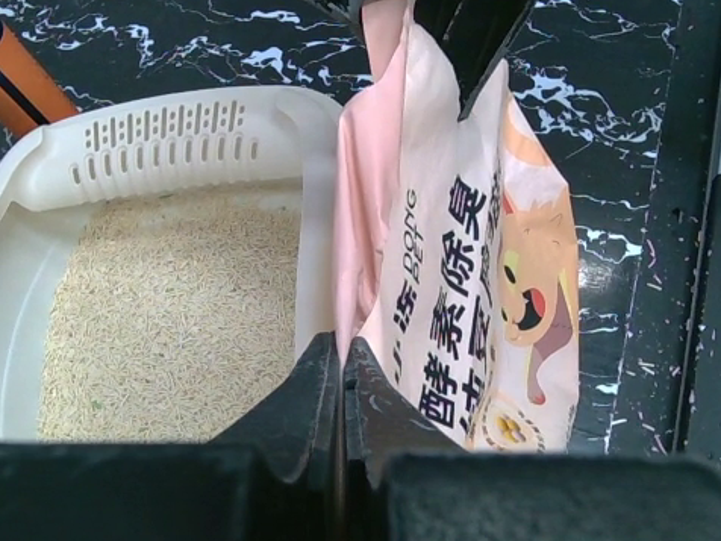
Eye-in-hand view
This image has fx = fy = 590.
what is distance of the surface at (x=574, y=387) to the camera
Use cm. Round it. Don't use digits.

thirty-three centimetres

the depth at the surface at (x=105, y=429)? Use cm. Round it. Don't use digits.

forty-one centimetres

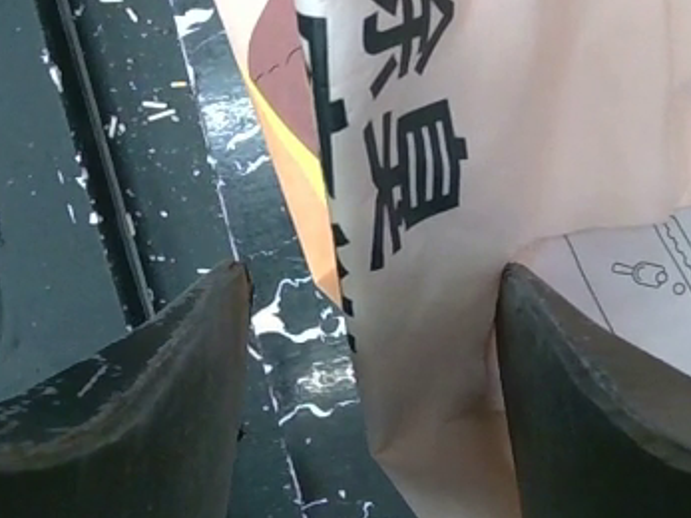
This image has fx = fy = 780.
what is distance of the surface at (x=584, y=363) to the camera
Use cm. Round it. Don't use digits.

nine centimetres

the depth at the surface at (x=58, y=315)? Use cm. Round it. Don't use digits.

twenty-nine centimetres

